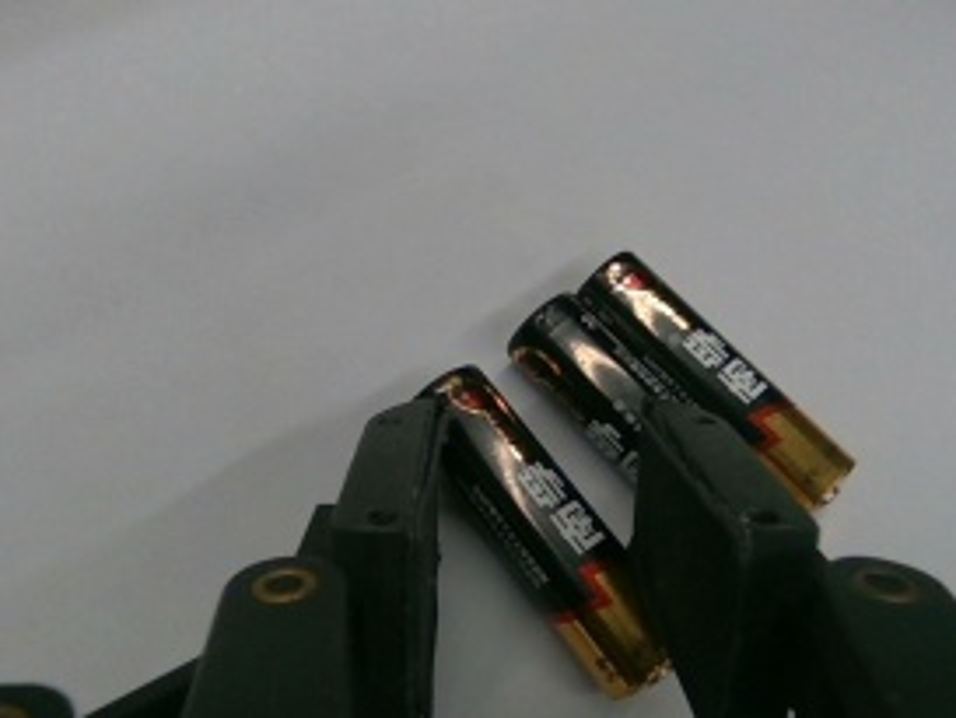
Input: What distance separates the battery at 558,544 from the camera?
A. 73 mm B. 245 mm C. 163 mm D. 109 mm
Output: D. 109 mm
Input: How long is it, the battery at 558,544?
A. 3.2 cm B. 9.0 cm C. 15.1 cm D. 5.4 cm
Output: D. 5.4 cm
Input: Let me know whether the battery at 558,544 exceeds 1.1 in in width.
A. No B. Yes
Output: A. No
